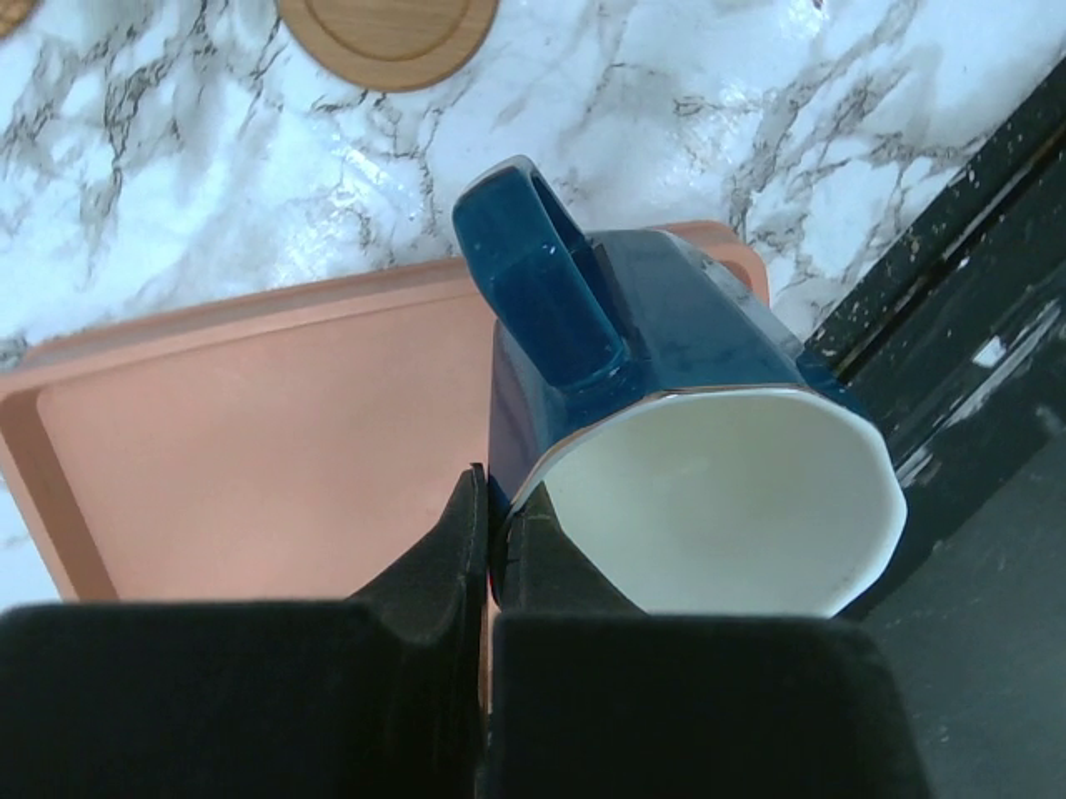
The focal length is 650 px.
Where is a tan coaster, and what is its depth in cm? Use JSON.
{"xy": [387, 45], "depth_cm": 25.9}
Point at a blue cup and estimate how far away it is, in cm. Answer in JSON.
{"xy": [708, 465], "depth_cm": 16.7}
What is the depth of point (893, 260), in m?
0.32
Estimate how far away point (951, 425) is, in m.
0.36
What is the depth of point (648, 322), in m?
0.13
